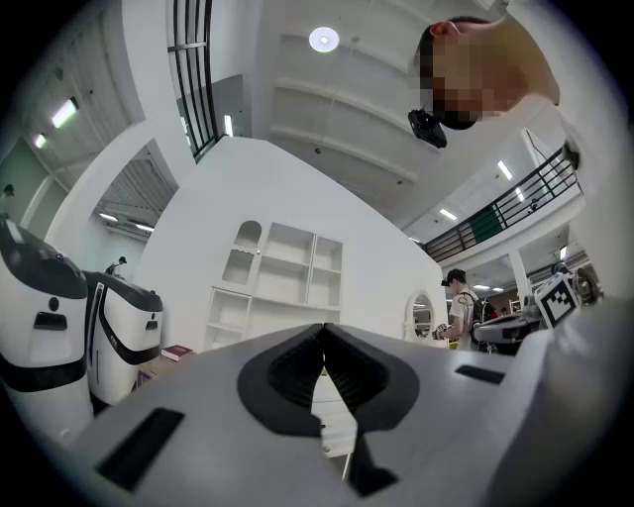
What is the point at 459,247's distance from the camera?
3315 mm

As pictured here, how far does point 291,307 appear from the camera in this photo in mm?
1309

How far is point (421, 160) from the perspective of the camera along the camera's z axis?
412.6cm

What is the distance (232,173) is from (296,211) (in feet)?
3.471

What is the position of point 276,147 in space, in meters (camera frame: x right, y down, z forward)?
(-0.728, -1.741, 2.123)

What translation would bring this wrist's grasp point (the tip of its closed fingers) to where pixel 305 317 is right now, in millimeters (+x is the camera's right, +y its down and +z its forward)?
(-149, 549, 1199)

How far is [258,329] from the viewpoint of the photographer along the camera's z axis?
3.779 ft

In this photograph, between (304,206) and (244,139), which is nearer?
(304,206)

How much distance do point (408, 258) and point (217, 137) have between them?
373.8 cm

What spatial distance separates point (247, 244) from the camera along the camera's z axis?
109.6 cm

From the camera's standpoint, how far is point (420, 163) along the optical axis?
4.230 metres

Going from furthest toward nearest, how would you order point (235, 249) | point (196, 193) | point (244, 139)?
point (244, 139) > point (196, 193) > point (235, 249)

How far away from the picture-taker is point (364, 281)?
1.586m

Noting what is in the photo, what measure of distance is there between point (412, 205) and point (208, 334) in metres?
6.716

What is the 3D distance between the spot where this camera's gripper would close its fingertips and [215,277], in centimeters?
112.5

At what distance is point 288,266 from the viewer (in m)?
1.295

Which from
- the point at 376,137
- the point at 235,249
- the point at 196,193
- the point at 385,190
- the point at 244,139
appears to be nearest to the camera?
the point at 235,249

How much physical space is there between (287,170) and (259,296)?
5.706ft

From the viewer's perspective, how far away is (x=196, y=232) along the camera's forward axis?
1299 millimetres

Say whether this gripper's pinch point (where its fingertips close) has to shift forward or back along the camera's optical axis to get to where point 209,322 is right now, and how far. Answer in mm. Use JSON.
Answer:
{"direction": "forward", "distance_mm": 716}

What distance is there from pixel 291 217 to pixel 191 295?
1284mm

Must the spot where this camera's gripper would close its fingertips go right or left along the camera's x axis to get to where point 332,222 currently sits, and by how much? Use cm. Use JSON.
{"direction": "right", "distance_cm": 12.9}

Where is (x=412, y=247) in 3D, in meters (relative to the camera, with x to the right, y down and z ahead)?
(1.393, -0.077, 2.070)

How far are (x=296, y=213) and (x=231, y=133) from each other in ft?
14.375

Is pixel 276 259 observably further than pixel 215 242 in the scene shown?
No

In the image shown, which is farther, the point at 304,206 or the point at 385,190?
the point at 385,190

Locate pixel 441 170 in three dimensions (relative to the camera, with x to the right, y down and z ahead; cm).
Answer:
(414.9, -281.4, 395.8)
